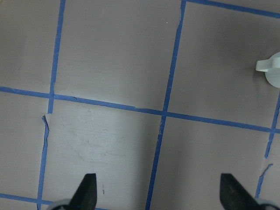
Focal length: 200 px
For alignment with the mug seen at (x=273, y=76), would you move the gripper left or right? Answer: right
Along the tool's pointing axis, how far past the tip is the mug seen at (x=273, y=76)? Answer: 11.0 in
